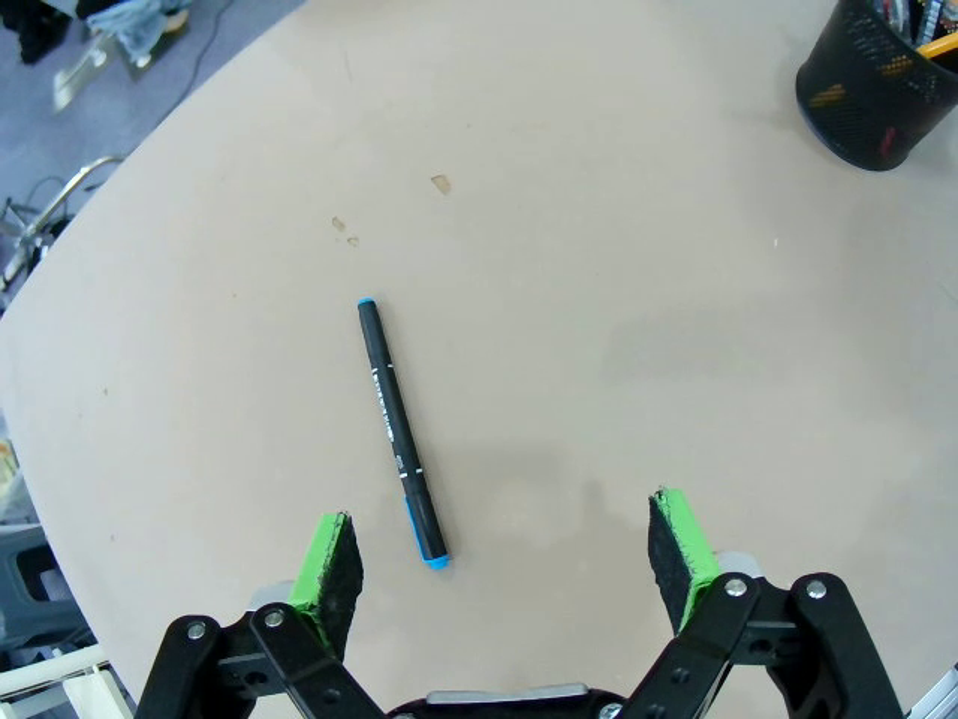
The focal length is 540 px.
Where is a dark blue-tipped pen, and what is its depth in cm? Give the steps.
Location: (401, 429)
Edges: (361, 300), (438, 567)
Size in pixels = √((438 - 361)² + (567 - 300)²) = 278 px
Physical size ≈ 13.0 cm
Distance from the camera = focal length · physical size / size in pixels = 540 · 13.0 / 278 = 25.3 cm
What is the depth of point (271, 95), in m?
0.289
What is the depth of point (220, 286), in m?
0.279
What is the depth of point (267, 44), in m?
0.296
